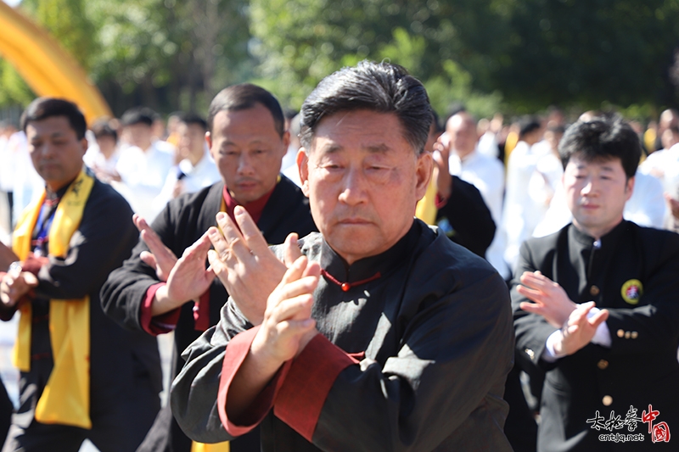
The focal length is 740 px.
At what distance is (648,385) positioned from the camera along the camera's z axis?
2.96 m

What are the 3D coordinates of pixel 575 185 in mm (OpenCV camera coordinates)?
(1003, -173, 3156)

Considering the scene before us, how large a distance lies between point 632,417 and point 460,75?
61.9ft

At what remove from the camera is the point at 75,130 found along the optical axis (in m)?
4.02

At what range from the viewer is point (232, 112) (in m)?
3.21

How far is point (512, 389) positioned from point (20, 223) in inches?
115

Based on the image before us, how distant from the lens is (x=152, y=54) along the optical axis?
1575 inches

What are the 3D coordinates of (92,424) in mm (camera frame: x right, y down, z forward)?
(-1221, 984, 3686)

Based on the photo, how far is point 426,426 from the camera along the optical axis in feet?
5.23

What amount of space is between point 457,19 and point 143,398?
23.8 m

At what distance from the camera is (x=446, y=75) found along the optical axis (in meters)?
23.7

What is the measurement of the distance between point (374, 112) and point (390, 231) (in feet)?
0.95

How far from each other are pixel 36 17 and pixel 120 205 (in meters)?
36.8

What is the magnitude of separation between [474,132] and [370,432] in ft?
18.2

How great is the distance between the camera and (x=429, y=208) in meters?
4.40

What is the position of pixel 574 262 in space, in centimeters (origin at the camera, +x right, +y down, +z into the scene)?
(100, 16, 318)

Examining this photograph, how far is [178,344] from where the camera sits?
3.12m

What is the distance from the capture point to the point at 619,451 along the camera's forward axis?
2963 mm

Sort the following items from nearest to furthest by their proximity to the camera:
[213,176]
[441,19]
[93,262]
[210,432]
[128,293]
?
[210,432] → [128,293] → [93,262] → [213,176] → [441,19]

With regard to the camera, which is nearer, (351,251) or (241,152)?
(351,251)

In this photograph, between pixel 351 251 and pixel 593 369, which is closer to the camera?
pixel 351 251

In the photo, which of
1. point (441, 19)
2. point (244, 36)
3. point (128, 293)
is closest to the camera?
point (128, 293)

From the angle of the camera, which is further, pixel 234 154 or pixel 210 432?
pixel 234 154
